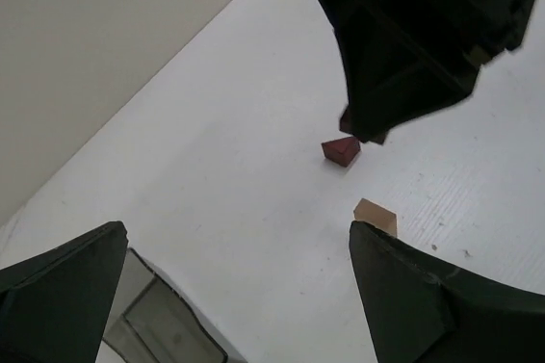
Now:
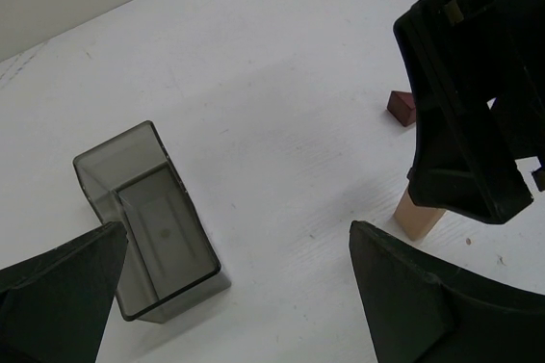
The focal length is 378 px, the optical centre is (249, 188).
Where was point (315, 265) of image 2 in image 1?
[314, 318]
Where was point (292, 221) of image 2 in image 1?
[281, 286]
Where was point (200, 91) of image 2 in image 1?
[167, 200]
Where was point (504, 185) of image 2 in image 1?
moved
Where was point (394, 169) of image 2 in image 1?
[350, 207]
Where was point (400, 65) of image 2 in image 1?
[323, 116]
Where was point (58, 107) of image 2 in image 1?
hidden
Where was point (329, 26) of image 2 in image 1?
[254, 105]
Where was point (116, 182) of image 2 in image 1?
[120, 308]
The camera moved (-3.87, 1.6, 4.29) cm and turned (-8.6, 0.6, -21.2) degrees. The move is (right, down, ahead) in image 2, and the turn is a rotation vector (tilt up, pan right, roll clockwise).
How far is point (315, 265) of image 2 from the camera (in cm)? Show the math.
In image 1: (314, 318)
Lens distortion: small
Corrected for the turn = (314, 318) rotated by (8.6, -0.6, 21.2) degrees = (268, 271)
Parallax in x = 268 − 315 = -47 px
Pixels from centre = 268 − 249 = 19 px
Depth = (focal length × move right − pixels from centre × move ahead) ÷ parallax = (378 × (-3.87) − 19 × 4.29) ÷ (-47) = (-1462.86 − 81.51) ÷ (-47) = -1544.37 ÷ (-47) = 32.9 cm
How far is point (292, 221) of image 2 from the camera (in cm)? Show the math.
In image 1: (281, 286)
Lens distortion: small
Corrected for the turn = (281, 286) rotated by (8.6, -0.6, 21.2) degrees = (250, 233)
Parallax in x = 250 − 292 = -42 px
Pixels from centre = 250 − 249 = 1 px
Depth = (focal length × move right − pixels from centre × move ahead) ÷ parallax = (378 × (-3.87) − 1 × 4.29) ÷ (-42) = (-1462.86 − 4.29) ÷ (-42) = -1467.15 ÷ (-42) = 34.9 cm
